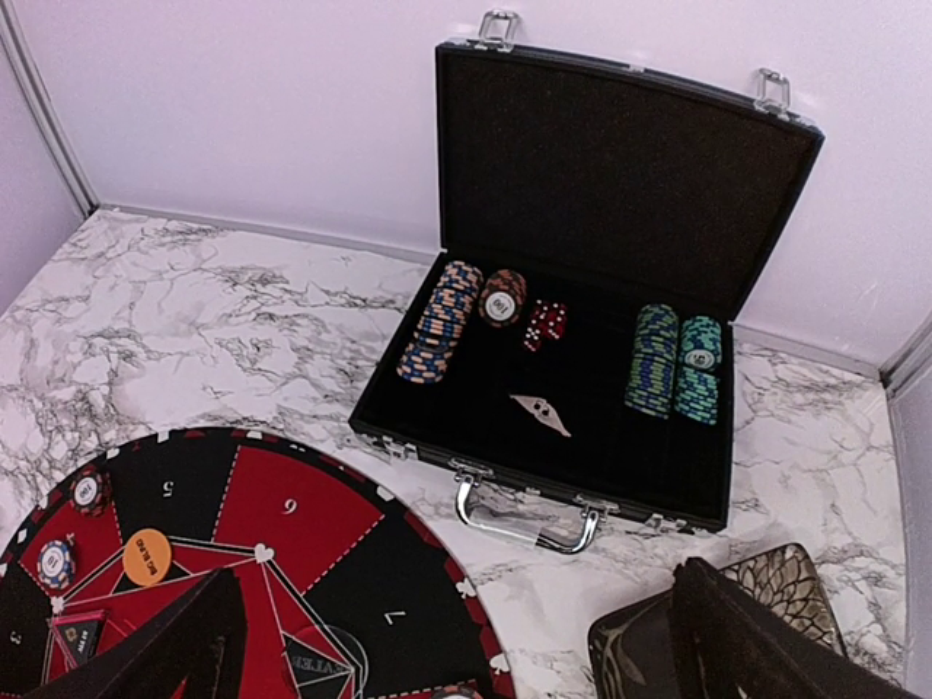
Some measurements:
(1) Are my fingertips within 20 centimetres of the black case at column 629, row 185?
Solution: No
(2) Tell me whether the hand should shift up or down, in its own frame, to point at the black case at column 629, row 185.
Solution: Up
